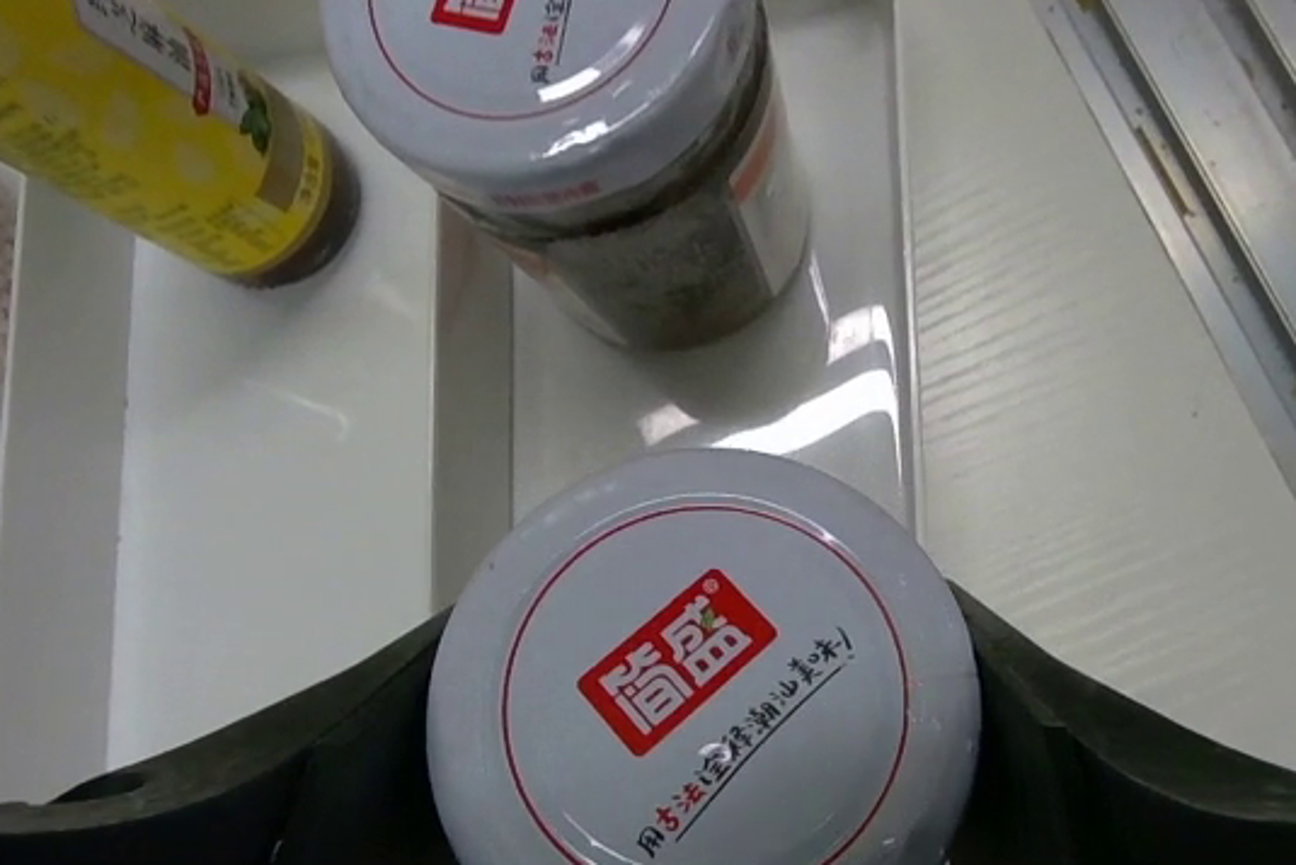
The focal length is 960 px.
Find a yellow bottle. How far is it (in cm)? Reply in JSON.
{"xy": [105, 98], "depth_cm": 15.9}
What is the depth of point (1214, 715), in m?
0.194
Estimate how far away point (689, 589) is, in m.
0.104
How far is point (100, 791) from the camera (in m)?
0.075
